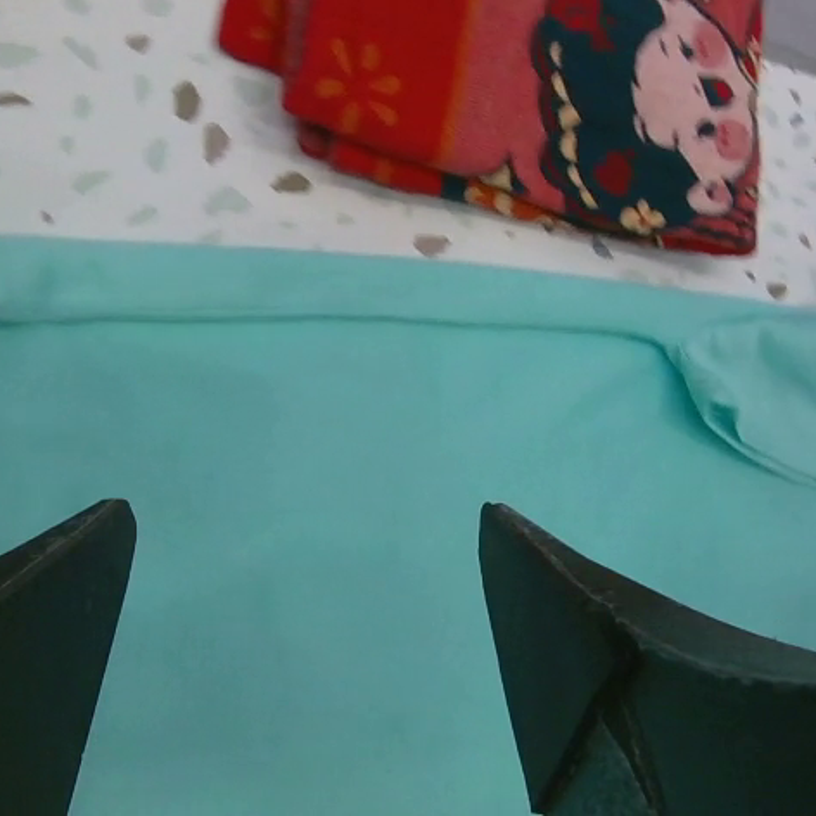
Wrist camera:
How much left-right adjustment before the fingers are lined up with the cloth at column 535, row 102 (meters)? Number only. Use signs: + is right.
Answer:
0.105
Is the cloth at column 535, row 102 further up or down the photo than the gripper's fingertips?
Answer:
Up
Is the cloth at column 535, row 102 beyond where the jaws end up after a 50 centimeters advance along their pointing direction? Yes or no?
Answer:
No
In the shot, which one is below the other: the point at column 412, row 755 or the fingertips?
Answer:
The point at column 412, row 755
